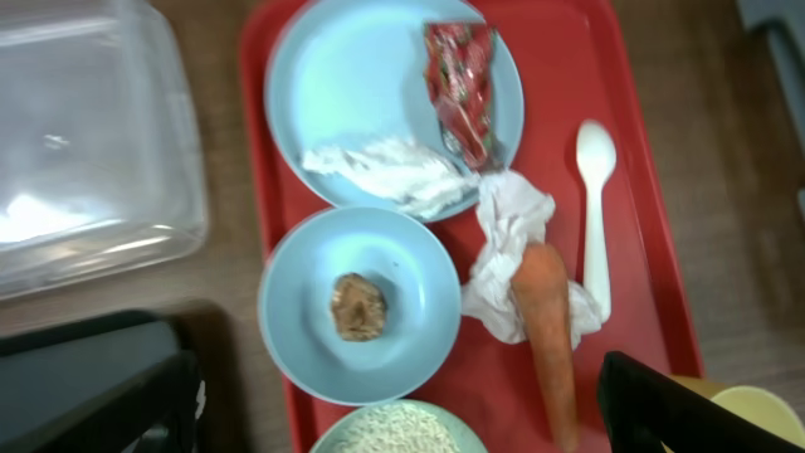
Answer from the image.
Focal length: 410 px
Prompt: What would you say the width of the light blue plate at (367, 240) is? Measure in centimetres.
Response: Around 11.9 cm

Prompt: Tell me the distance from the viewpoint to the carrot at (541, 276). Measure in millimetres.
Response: Around 270 mm

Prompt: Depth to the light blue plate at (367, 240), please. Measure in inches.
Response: Around 11.4 in

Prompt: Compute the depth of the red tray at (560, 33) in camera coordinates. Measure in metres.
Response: Around 0.337 m

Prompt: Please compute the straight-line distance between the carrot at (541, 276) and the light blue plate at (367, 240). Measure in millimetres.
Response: Around 120 mm

